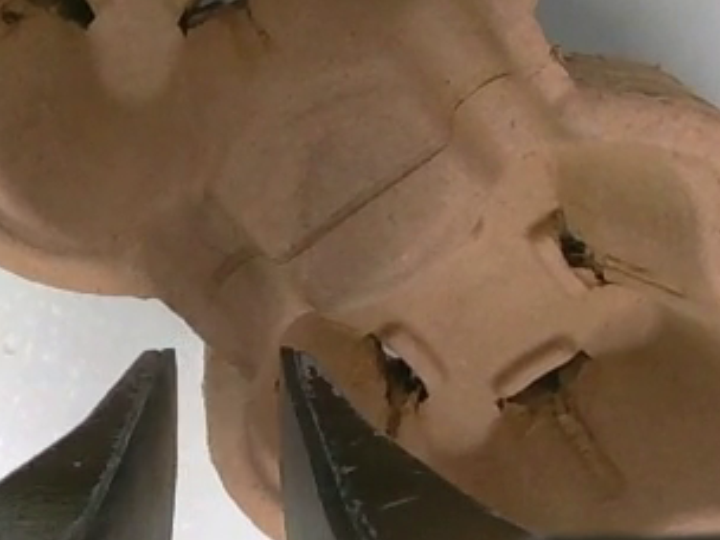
<question>i need the depth for the spot at (55, 413)
Give it in inches. Roughly is fine. Digits only.</question>
<answer>9</answer>
<question>What depth does the camera see the spot at (290, 396) at (inches)? Roughly is fine. Digits only.</question>
<answer>5</answer>
<question>Which has the lower depth value, the spot at (387, 174) or the spot at (690, 505)?</question>
<answer>spot at (387, 174)</answer>
